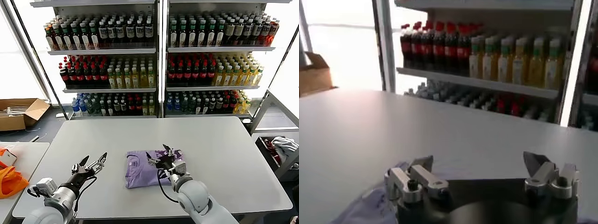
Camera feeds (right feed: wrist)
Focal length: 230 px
Which is closer to the camera if you compare point [317, 169] and point [509, 23]?
point [317, 169]

which of point [321, 182] and point [416, 46] does the camera see from farther away
point [416, 46]

Pick the farther one: point [506, 28] or point [332, 171].
point [506, 28]

Let me know the depth of point [410, 14]. (Unit: mm) No need to be exact.
1026

Please compute the straight-line distance between point [410, 14] and point [506, 28]. (Unit: mm) No need to be exact.
494

If you stretched a string from point [416, 46] straight to point [321, 182], how long would it be? (Unit: mm) No need to be exact.
574

What distance is there between point [317, 169] and point [332, 171]? (Unit: mm) No need to be exact.
22

